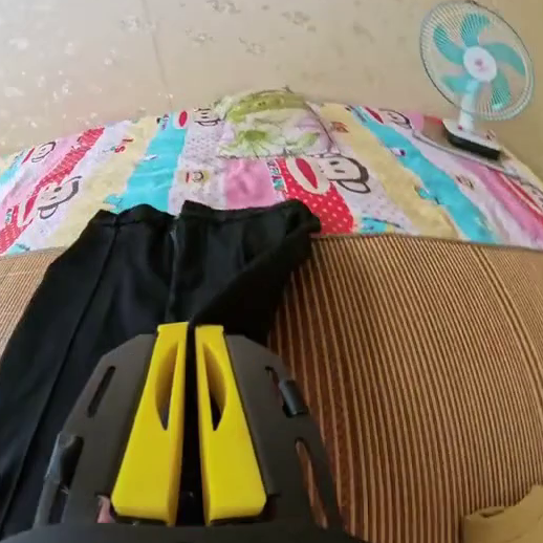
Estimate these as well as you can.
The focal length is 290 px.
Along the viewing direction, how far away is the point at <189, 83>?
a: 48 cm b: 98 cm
b

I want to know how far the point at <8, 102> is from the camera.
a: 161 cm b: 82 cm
b

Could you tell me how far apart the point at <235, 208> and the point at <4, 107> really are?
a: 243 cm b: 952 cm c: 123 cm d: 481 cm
c

